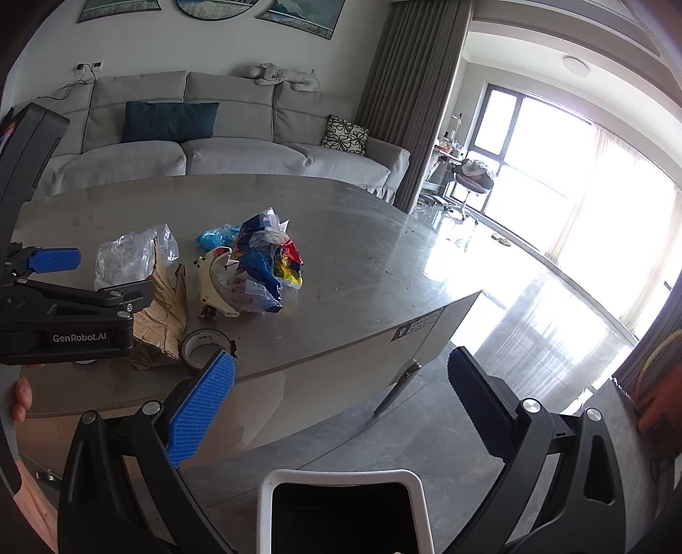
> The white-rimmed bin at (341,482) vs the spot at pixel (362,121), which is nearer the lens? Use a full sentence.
Between the white-rimmed bin at (341,482) and the spot at pixel (362,121), the lens is nearest to the white-rimmed bin at (341,482).
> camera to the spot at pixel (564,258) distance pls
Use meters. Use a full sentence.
The spot at pixel (564,258) has a depth from the camera of 2.632 m.
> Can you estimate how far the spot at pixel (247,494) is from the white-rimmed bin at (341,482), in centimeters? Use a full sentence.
distance from the white-rimmed bin at (341,482) to the spot at pixel (247,494) is roughly 32.2 cm
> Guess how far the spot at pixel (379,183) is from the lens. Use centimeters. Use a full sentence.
The distance between the lens and the spot at pixel (379,183) is 197.1 cm.
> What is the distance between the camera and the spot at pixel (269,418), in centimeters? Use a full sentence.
The spot at pixel (269,418) lies at roughly 30.0 cm from the camera.
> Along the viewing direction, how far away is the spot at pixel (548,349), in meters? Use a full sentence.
The spot at pixel (548,349) is at a depth of 1.168 m.
